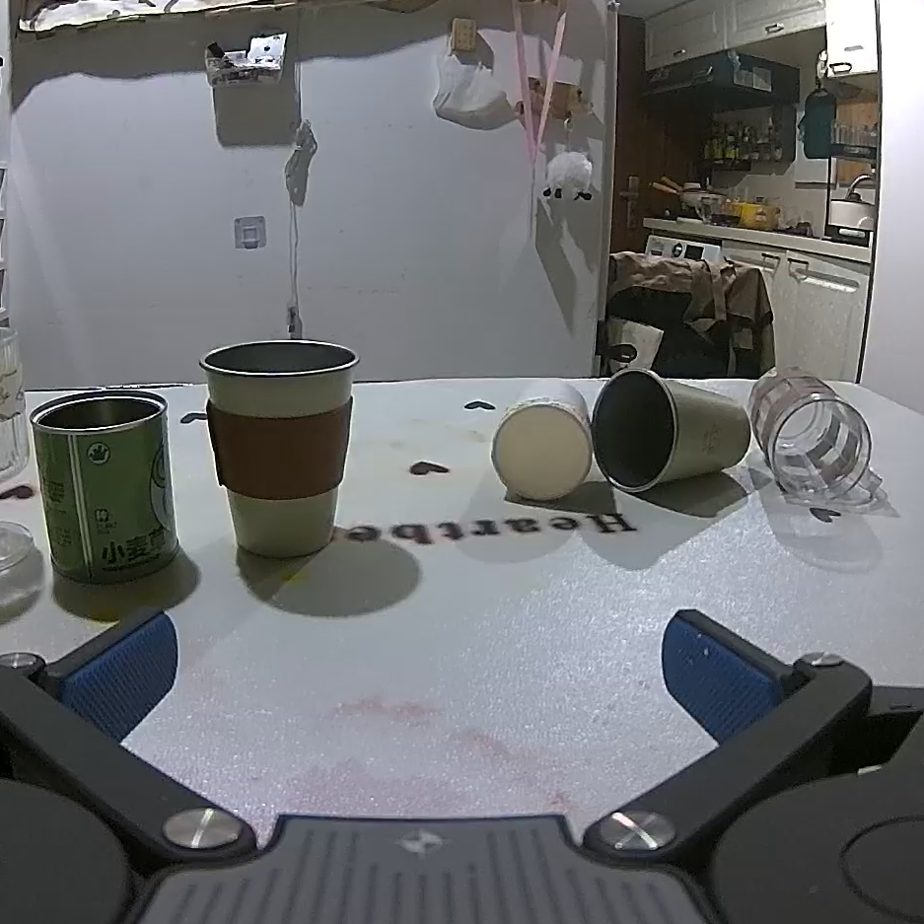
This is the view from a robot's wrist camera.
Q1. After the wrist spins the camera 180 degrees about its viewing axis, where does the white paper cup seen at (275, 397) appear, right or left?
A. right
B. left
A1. A

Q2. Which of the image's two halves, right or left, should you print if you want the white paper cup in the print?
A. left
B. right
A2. A

